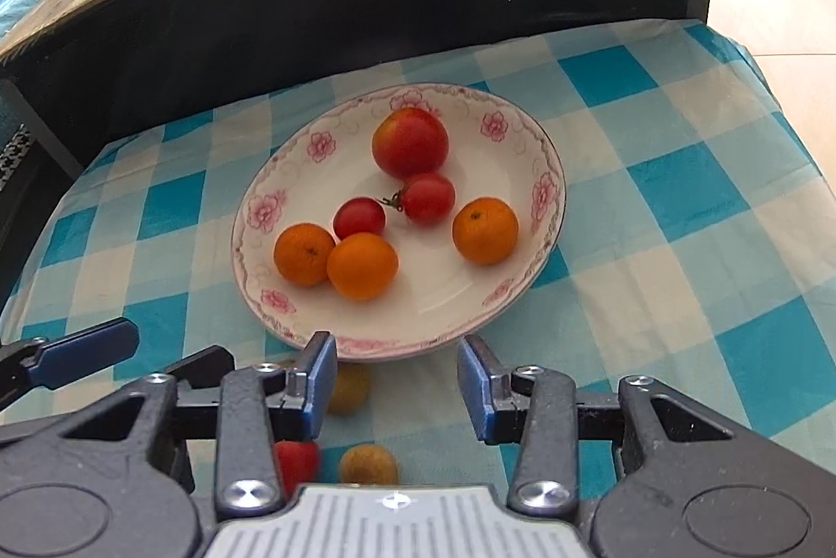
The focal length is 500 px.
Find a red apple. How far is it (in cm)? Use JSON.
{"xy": [410, 140], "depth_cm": 27.5}
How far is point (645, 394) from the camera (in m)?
0.082
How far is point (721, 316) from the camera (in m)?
0.202
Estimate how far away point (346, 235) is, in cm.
26.7
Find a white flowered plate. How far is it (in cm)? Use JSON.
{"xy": [255, 259], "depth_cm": 27.4}
